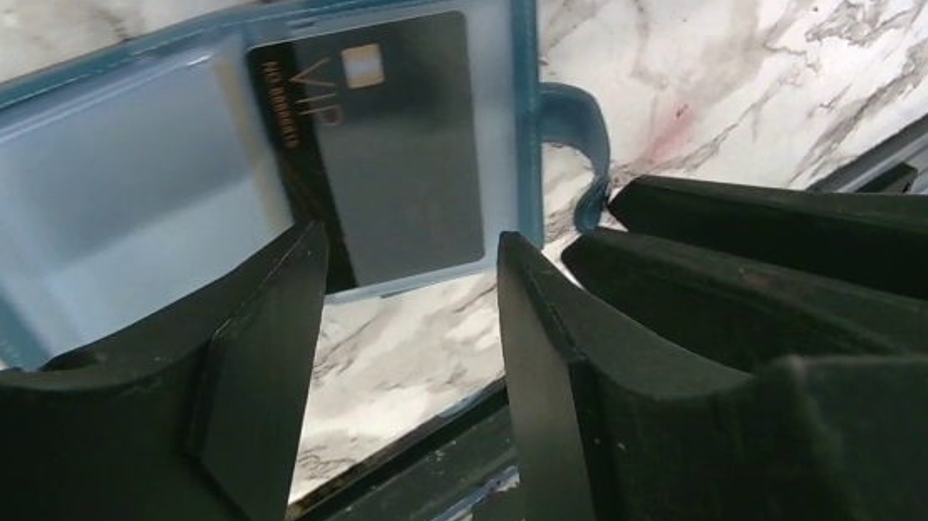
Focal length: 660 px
1. Do we move right or left to line up with the small blue card holder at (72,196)? Answer in JSON.
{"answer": "left"}
2. In gripper-forward terms, how far away is the small blue card holder from the tips? Report lengths in inches. Answer in JSON.
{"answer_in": 0.2}
